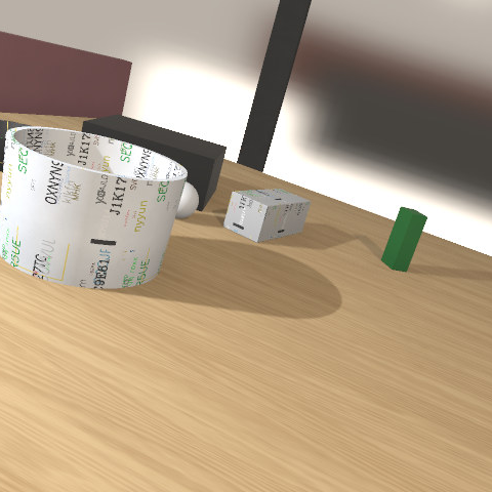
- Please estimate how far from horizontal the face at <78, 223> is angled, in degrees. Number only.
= 88
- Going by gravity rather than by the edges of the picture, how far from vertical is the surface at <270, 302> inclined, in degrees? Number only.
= 90
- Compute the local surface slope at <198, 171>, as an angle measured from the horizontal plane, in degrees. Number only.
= 90
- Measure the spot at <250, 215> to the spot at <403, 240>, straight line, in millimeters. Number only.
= 194
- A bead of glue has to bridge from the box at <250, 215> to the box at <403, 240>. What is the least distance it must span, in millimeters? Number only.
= 111
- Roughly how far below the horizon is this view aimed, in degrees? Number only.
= 18
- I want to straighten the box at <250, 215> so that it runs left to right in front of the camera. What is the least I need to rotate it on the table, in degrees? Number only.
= 56
